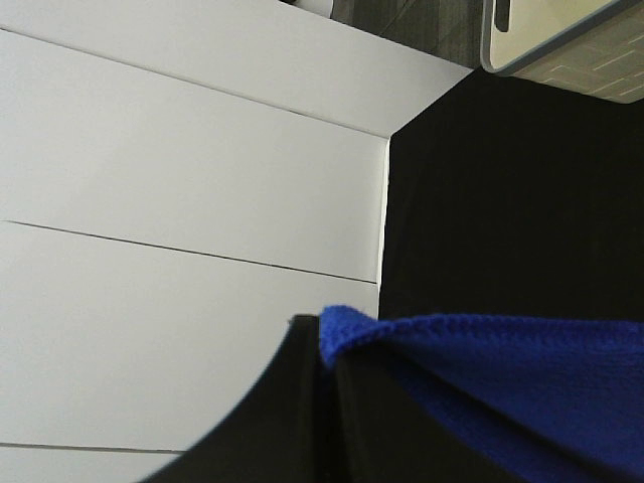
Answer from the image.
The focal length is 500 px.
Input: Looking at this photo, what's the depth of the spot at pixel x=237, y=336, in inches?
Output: 43.1in
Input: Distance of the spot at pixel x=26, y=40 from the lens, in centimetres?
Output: 106.3cm
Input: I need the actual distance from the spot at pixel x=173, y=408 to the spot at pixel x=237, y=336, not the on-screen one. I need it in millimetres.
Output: 188mm
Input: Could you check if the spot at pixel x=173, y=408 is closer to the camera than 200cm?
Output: Yep
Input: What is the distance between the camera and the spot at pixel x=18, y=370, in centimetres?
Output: 92.2cm
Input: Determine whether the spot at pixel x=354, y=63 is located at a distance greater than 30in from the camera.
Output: Yep
